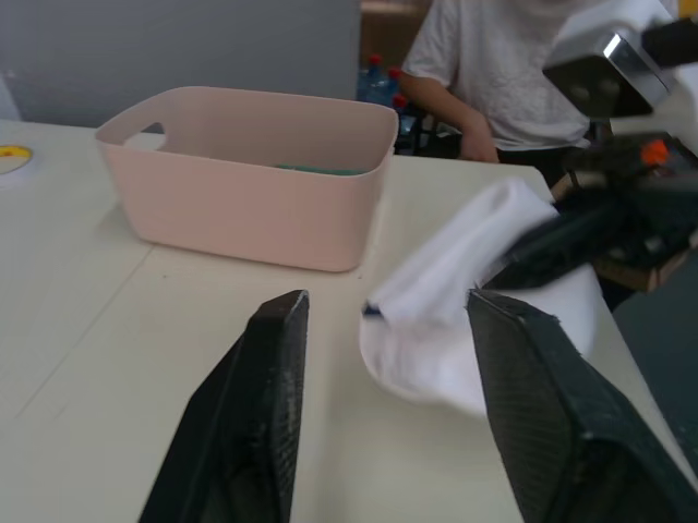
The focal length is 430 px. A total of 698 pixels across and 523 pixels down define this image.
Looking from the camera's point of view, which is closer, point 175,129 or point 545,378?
point 545,378

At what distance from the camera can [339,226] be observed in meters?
0.345

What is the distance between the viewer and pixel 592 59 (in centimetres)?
15.5

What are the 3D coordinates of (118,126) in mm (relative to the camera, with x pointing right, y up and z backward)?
(-201, 116, -369)

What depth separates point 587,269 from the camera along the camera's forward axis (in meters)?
0.192

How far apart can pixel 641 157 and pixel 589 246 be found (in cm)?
4.1

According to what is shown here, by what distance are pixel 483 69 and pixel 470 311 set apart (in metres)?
0.923

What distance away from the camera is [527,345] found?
69 millimetres

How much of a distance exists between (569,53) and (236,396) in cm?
17.4

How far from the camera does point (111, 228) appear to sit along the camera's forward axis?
1.384 ft

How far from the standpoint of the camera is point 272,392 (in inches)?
2.47

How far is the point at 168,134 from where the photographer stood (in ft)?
1.459

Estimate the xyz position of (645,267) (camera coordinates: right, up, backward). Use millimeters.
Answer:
(125, -3, -180)

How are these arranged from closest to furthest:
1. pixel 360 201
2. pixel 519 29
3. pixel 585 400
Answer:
1. pixel 585 400
2. pixel 360 201
3. pixel 519 29

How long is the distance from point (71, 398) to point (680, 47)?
14.17 inches

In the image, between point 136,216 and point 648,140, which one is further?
point 136,216

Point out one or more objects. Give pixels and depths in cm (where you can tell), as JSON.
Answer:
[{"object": "white socks", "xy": [440, 286]}, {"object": "container", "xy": [263, 181]}, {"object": "person", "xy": [514, 64], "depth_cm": 87.4}]

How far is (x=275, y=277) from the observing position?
376 millimetres
